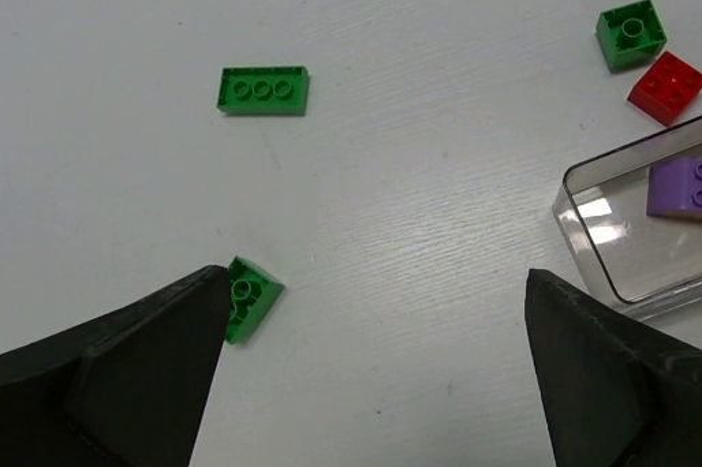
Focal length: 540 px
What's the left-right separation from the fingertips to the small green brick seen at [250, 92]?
Something like 10.1 cm to the left.
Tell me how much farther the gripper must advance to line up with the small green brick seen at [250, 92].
Estimated 23.7 cm.
